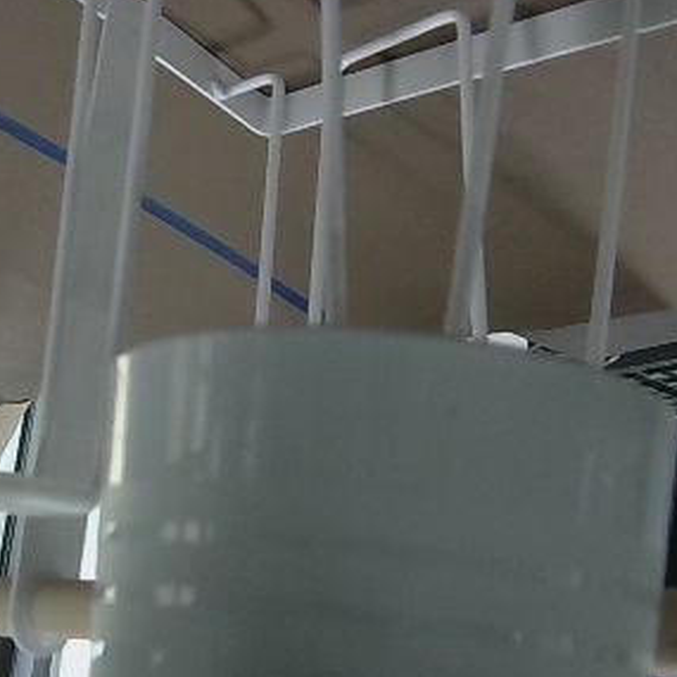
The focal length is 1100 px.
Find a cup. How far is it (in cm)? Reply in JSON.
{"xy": [383, 545], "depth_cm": 10.6}
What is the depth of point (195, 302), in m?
0.546
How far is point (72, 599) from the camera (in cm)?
24.0
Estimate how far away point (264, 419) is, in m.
0.111
